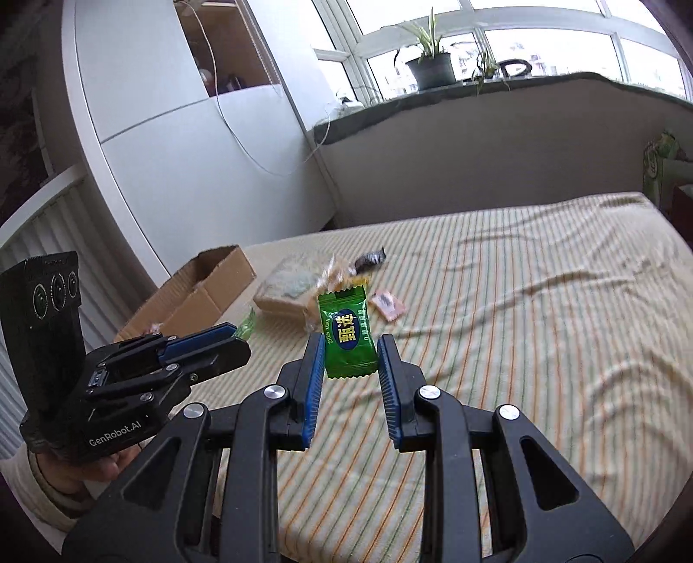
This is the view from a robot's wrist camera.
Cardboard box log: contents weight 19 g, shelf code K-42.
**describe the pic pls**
A gripper holds a small wrapped item above a striped cloth, with an open cardboard box, some packets and a second hand-held gripper nearby, and a plant by the window.

**Say the depth of the spot at (519, 98). Use a full sentence.**
From the lens, the spot at (519, 98) is about 46.2 centimeters away.

**Quick one: depth of the deep-green sweet wrapper seen at (348, 335)? Use a full sentence.**
From the viewpoint of this photo, the deep-green sweet wrapper seen at (348, 335) is 11.8 centimeters away.

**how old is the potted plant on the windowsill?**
Can't tell its age from the photo.

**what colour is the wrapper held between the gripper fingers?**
The wrapper is mostly green.

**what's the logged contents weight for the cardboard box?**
19 g

